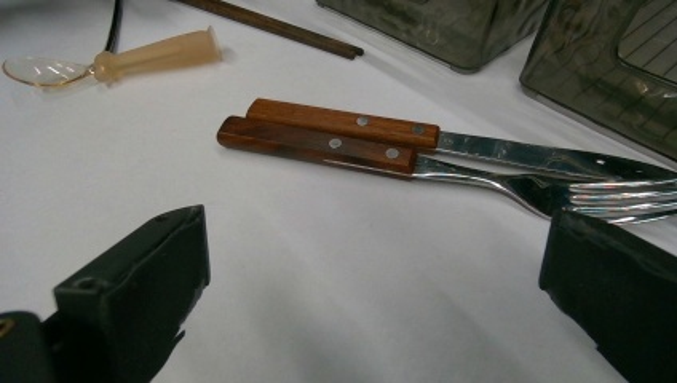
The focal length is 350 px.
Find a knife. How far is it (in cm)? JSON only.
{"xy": [578, 163], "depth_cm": 14.7}
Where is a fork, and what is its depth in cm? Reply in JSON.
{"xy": [618, 201], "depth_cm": 13.4}
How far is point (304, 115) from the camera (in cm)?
17.2
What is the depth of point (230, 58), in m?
0.230
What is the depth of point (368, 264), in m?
0.132
